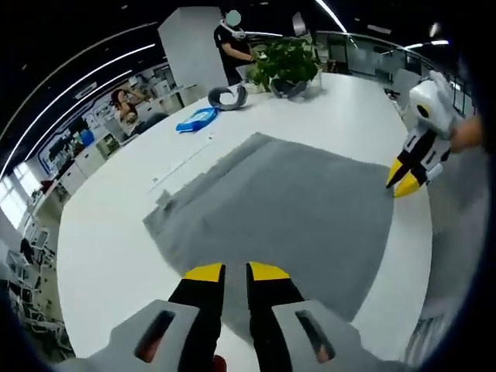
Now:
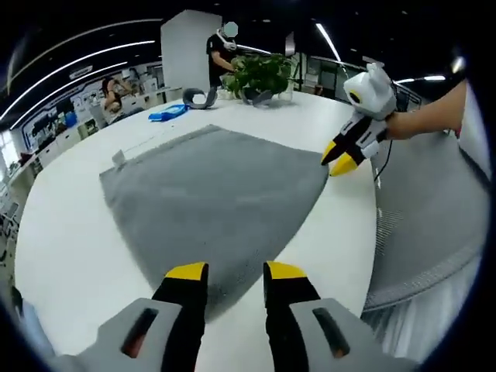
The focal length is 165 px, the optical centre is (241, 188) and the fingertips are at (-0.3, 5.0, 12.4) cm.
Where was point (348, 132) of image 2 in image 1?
[413, 149]
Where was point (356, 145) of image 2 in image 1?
[421, 165]
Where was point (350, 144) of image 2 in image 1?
[415, 163]
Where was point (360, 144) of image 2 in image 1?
[425, 165]
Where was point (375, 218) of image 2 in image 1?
[431, 238]
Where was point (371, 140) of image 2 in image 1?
[436, 162]
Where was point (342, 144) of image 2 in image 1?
[408, 163]
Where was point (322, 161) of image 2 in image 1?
[388, 183]
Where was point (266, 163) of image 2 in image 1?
[331, 182]
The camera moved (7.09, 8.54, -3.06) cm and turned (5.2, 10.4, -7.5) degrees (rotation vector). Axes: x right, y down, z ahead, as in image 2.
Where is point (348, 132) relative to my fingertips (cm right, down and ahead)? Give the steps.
In image 1: (413, 149)
Lens distortion: too large to triangulate
Depth ≈ 23.0 cm
Right of the camera ≈ 18.7 cm
Down from the camera ≈ -9.8 cm
Offset = (right, down, depth) − fingertips = (18.7, -9.8, 23.0) − (-0.3, 5.0, 12.4) = (19.0, -14.8, 10.6) cm
Between the fingers? no
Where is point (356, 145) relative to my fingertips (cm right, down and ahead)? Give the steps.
In image 1: (421, 165)
Lens distortion: too large to triangulate
Depth ≈ 20.6 cm
Right of the camera ≈ 18.3 cm
Down from the camera ≈ -6.8 cm
Offset = (right, down, depth) − fingertips = (18.3, -6.8, 20.6) − (-0.3, 5.0, 12.4) = (18.6, -11.8, 8.2) cm
Between the fingers? no
